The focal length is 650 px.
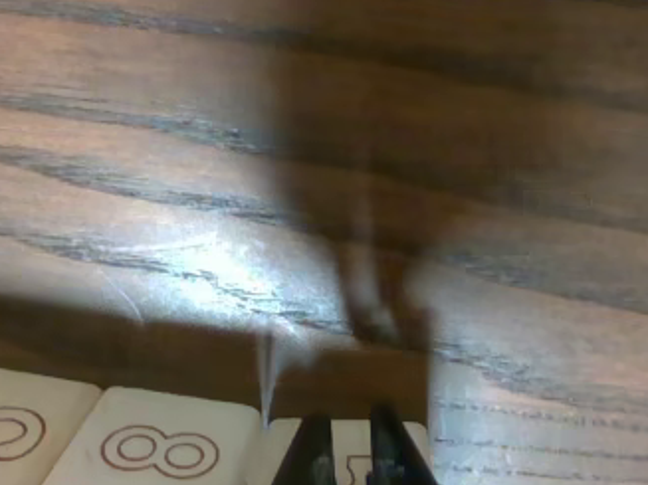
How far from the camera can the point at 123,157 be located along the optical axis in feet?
0.35

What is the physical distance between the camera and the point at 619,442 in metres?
0.12

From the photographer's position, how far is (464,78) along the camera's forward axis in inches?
3.81

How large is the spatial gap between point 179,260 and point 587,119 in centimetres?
7.0

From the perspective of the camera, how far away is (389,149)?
102 millimetres

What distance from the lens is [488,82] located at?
9.7 centimetres

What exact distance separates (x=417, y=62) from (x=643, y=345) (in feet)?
0.20

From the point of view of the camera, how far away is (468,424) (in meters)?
0.12

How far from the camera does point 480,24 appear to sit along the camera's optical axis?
94 mm

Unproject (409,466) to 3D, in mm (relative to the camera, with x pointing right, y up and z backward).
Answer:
(10, -26, -75)

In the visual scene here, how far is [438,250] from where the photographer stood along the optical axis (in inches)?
4.22

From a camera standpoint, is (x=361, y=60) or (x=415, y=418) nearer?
(x=361, y=60)

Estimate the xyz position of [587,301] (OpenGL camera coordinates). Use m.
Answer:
(0.045, -0.010, -0.108)

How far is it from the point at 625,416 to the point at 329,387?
5.4 centimetres

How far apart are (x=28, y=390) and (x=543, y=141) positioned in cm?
9.9

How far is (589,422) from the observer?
117 mm

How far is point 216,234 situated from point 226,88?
0.03 m

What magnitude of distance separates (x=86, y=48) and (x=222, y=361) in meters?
0.06

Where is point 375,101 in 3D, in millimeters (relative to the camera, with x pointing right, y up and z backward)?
(8, 22, -99)
